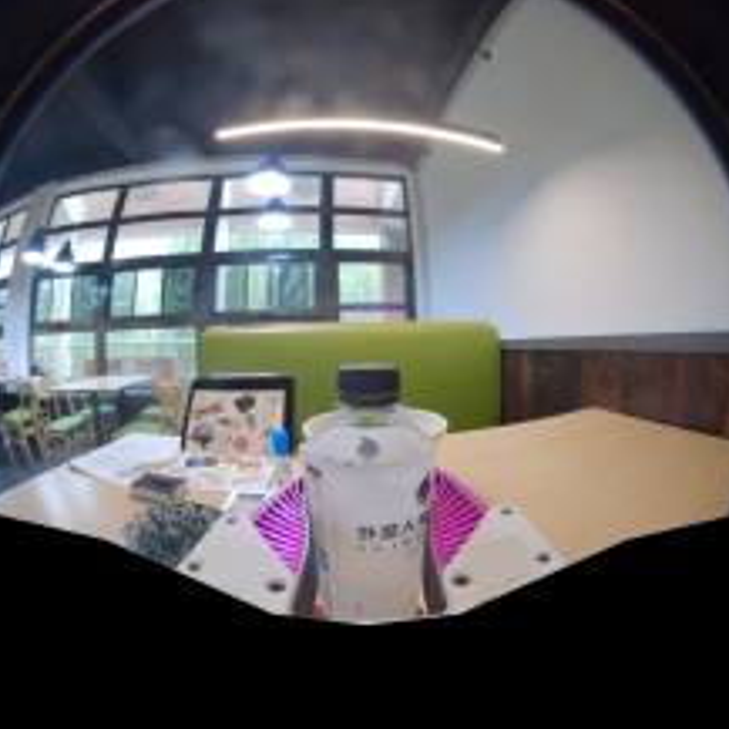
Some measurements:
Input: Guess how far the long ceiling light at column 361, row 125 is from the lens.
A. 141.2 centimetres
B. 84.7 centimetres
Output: B. 84.7 centimetres
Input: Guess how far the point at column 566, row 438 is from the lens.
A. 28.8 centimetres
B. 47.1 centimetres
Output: B. 47.1 centimetres
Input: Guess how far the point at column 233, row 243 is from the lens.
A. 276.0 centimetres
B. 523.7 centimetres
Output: A. 276.0 centimetres
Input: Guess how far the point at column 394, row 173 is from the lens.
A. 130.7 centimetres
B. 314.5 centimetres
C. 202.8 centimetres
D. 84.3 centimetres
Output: B. 314.5 centimetres
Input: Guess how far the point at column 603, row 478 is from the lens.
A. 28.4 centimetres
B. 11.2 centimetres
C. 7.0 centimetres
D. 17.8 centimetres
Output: A. 28.4 centimetres
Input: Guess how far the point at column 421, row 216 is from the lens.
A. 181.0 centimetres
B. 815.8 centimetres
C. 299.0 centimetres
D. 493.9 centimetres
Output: C. 299.0 centimetres
